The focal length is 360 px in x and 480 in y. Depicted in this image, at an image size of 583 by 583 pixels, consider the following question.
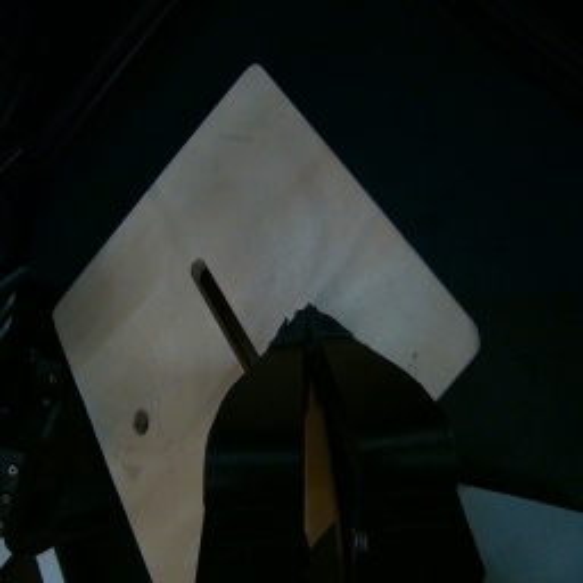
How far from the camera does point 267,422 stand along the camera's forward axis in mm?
78

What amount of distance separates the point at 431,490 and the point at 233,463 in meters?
0.041

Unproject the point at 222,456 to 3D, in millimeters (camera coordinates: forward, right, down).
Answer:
(71, -14, 25)

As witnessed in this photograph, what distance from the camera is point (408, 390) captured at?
92 mm

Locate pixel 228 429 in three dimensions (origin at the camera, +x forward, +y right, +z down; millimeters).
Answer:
(75, -14, 22)

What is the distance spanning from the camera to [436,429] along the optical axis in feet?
0.258

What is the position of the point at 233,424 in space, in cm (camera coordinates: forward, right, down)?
(7.7, -1.3, 2.2)

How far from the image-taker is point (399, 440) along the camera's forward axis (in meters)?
0.076

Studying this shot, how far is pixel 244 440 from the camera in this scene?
0.073 metres

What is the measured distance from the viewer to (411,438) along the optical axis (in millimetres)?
76

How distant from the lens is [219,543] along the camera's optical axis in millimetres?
67

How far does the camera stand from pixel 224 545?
6.7 centimetres

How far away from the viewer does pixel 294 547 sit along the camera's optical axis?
0.222 ft
